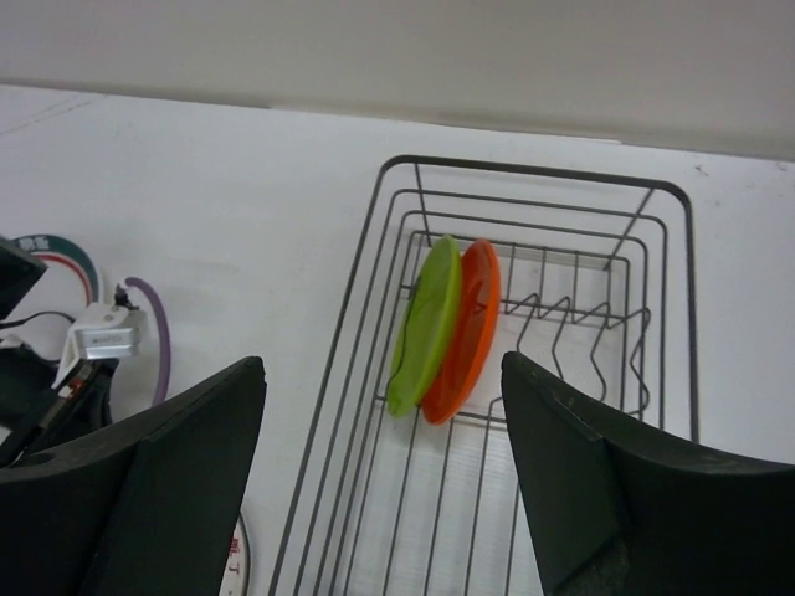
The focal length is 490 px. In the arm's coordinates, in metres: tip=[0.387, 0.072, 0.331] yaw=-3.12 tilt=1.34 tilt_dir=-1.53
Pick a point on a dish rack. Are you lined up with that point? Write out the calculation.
Dish rack: pixel (406, 508)
Spot straight below the gripper: (432, 483)
Error right in the image ~ -0.023 m
Error up in the image ~ -0.019 m
Image right, in the arm's axes = (cos(yaw), sin(yaw)) = (cos(-3.12), sin(-3.12)) = (-1.000, -0.022)
Image up, in the arm's axes = (-sin(yaw), cos(yaw)) = (0.022, -1.000)
Move = error right * image right + error up * image up = -0.023 * (-1.000, -0.022) + (-0.019) * (0.022, -1.000) = (0.023, 0.020) m
New position = tip + move = (0.387, 0.072) + (0.023, 0.020) = (0.410, 0.092) m
Length of the move = sqrt(0.023**2 + 0.020**2) = 0.030 m
Lined up (within 0.02 m)? 0.030 >= 0.02, so no
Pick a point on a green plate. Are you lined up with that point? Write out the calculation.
Green plate: pixel (431, 311)
Spot straight below the gripper: (432, 483)
Error right in the image ~ 0.009 m
Error up in the image ~ 0.108 m
Image right, in the arm's axes = (cos(yaw), sin(yaw)) = (cos(-3.12), sin(-3.12)) = (-1.000, -0.022)
Image up, in the arm's axes = (-sin(yaw), cos(yaw)) = (0.022, -1.000)
Move = error right * image right + error up * image up = 0.009 * (-1.000, -0.022) + 0.108 * (0.022, -1.000) = (-0.007, -0.108) m
New position = tip + move = (0.387, 0.072) + (-0.007, -0.108) = (0.380, -0.036) m
Length of the move = sqrt((-0.007)**2 + (-0.108)**2) = 0.108 m
Lined up (within 0.02 m)? 0.108 >= 0.02, so no
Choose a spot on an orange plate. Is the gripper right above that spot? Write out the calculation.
Orange plate: pixel (465, 359)
Spot straight below the gripper: (432, 483)
Error right in the image ~ 0.030 m
Error up in the image ~ 0.066 m
Image right, in the arm's axes = (cos(yaw), sin(yaw)) = (cos(-3.12), sin(-3.12)) = (-1.000, -0.022)
Image up, in the arm's axes = (-sin(yaw), cos(yaw)) = (0.022, -1.000)
Move = error right * image right + error up * image up = 0.030 * (-1.000, -0.022) + 0.066 * (0.022, -1.000) = (-0.029, -0.067) m
New position = tip + move = (0.387, 0.072) + (-0.029, -0.067) = (0.358, 0.005) m
Length of the move = sqrt((-0.029)**2 + (-0.067)**2) = 0.073 m
Lined up (within 0.02 m)? 0.073 >= 0.02, so no
